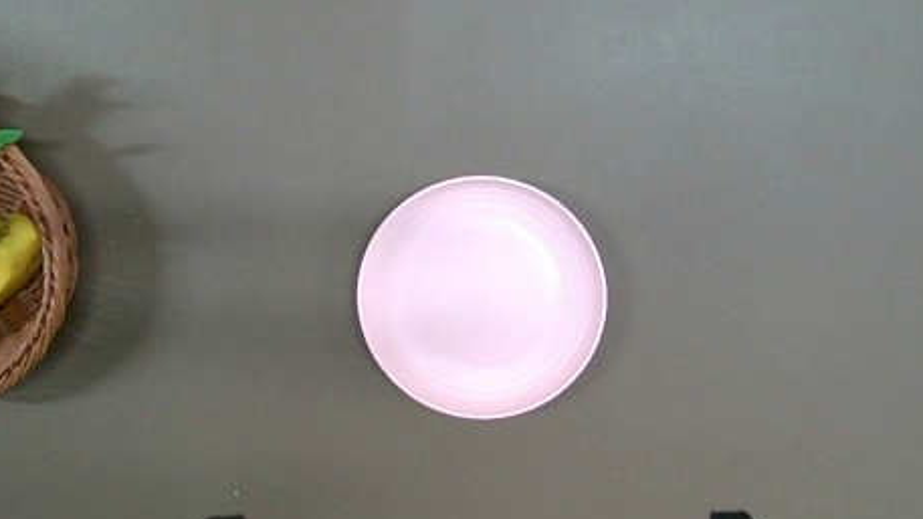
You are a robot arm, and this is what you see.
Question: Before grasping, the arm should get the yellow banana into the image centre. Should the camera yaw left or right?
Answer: left

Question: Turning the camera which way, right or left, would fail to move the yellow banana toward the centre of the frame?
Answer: right

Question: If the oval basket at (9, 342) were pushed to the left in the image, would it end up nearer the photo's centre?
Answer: no

